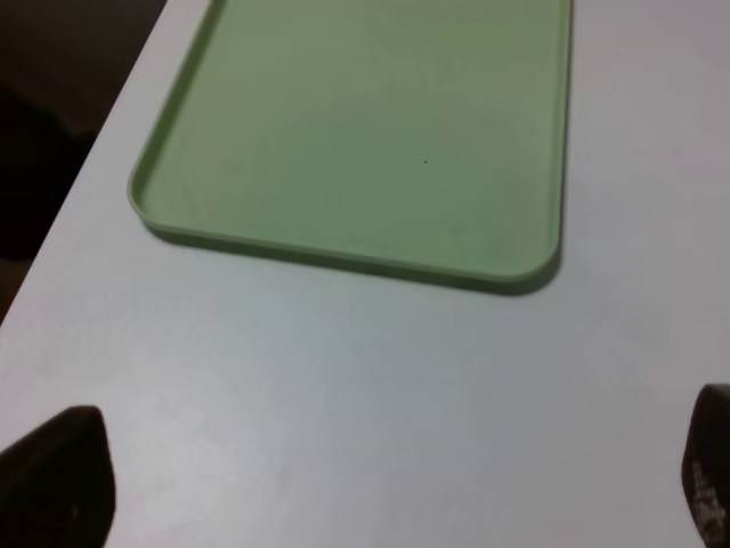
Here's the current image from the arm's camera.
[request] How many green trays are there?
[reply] There is one green tray.
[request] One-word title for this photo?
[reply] Tray
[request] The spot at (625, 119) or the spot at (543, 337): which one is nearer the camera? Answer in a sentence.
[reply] The spot at (543, 337) sits closer.
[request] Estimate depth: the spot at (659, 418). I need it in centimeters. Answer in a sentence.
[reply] The spot at (659, 418) sits about 32.9 centimetres away.
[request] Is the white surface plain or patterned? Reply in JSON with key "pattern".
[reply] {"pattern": "plain"}
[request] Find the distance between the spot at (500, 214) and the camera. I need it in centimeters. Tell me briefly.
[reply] About 38.4 centimetres.
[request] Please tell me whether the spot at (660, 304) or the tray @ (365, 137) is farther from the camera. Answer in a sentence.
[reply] That's the tray @ (365, 137).
